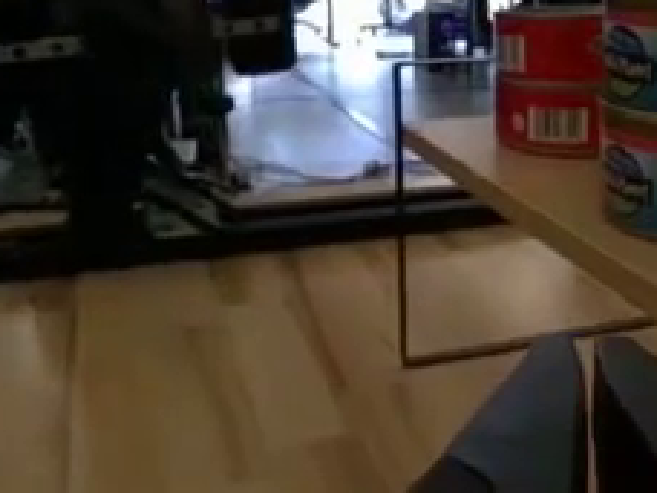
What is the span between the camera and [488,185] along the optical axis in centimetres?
39.2

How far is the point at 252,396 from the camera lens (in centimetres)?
53.1

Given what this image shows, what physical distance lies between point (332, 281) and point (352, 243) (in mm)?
84

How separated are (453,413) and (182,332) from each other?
0.203m

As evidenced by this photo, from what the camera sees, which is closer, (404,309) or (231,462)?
(231,462)

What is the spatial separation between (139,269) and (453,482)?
2.261ft

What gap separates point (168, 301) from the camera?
0.679m

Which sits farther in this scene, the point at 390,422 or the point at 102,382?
the point at 102,382

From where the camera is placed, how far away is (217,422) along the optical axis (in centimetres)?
50.9

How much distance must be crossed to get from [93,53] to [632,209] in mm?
347

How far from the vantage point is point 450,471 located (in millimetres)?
71

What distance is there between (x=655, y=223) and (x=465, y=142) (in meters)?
0.170

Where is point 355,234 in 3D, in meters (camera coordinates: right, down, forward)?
(0.026, -0.010, 0.800)

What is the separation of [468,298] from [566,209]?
307mm

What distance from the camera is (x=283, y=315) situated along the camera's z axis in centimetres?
64.4

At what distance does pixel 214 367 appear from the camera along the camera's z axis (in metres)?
0.571

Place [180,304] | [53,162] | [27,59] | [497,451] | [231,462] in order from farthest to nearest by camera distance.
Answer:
1. [53,162]
2. [180,304]
3. [27,59]
4. [231,462]
5. [497,451]

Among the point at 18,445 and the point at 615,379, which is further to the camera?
the point at 18,445

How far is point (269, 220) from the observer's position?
804mm

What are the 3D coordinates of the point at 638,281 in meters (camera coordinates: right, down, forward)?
(0.095, 0.011, 0.279)

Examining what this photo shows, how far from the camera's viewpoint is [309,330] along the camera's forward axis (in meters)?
0.613

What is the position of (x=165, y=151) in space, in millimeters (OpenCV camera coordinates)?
(-126, -76, 780)

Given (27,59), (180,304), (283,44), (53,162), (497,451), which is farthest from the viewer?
(53,162)
